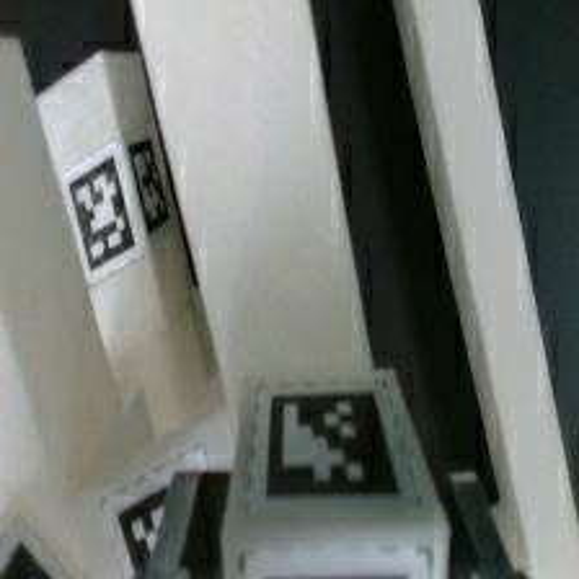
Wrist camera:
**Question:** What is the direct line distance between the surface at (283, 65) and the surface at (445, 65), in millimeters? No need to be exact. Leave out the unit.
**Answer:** 89

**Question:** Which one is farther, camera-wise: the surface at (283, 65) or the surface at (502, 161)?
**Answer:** surface at (502, 161)

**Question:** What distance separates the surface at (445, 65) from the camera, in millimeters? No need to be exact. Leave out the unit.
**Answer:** 139

